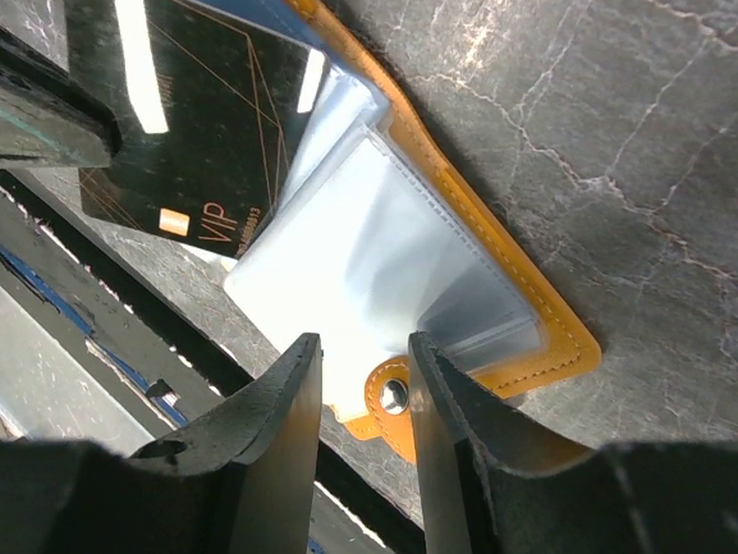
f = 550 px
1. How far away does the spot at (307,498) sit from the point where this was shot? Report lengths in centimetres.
11.0 cm.
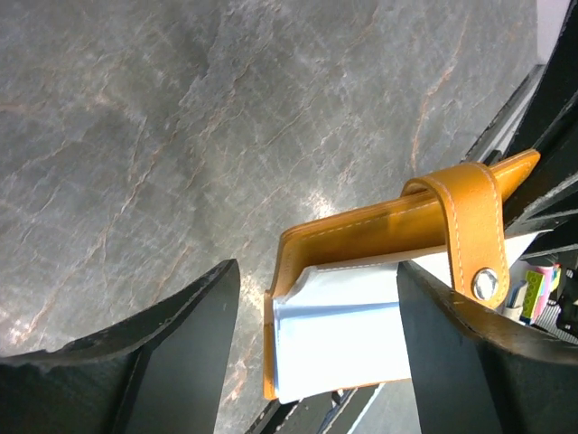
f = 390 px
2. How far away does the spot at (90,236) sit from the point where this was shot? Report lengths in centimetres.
21.7 cm.
